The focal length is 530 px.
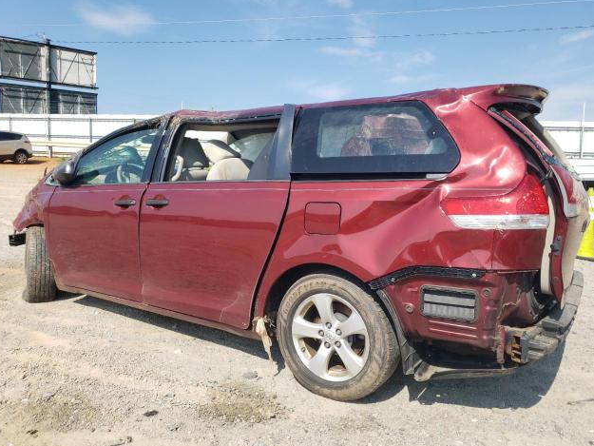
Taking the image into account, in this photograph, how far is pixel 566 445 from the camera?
8.88 feet

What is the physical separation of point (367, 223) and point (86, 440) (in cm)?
187

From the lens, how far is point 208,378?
3486 millimetres

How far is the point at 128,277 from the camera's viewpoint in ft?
13.4

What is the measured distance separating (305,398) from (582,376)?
1.91 meters

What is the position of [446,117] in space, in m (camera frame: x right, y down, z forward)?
(0.81, -0.57, 2.87)

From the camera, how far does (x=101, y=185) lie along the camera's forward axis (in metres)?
4.32

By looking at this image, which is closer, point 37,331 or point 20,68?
point 37,331

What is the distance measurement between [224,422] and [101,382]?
0.99 meters

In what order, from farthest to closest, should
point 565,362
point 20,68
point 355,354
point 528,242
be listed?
1. point 20,68
2. point 565,362
3. point 355,354
4. point 528,242

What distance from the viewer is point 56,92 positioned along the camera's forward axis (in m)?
37.5

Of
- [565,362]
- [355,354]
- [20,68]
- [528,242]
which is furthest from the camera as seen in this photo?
[20,68]

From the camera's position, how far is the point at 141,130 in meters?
4.34

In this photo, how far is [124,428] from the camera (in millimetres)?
2862

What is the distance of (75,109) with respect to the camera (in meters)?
39.1

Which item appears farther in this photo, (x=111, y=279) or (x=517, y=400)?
(x=111, y=279)

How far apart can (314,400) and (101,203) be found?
90.8 inches

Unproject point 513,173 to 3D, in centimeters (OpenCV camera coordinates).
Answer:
(108, -25, 263)

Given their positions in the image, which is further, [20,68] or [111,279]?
[20,68]

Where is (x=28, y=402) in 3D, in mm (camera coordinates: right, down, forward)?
(-1597, 1067, 3124)

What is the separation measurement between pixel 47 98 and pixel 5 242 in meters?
33.0

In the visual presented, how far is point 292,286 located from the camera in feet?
10.7

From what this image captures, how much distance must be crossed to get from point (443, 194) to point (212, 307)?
1768 mm
